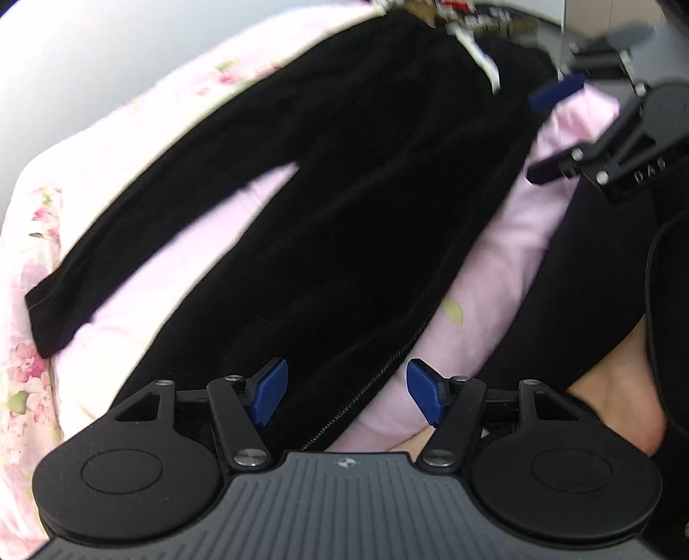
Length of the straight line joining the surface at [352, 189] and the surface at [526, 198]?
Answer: approximately 0.164 m
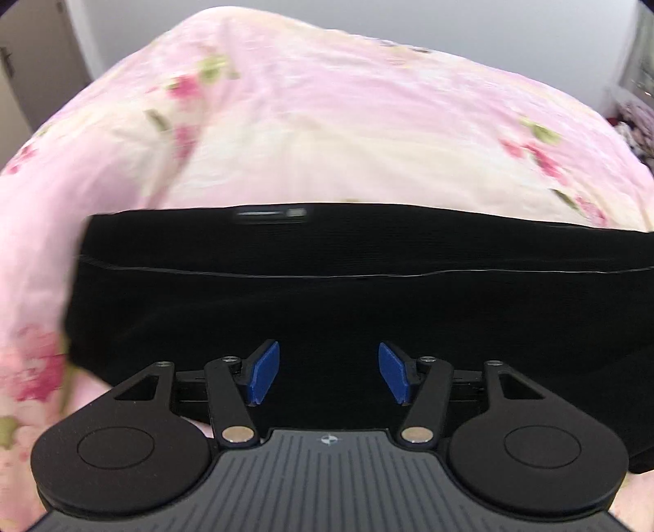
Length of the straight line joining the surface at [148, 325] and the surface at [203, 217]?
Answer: approximately 0.109 m
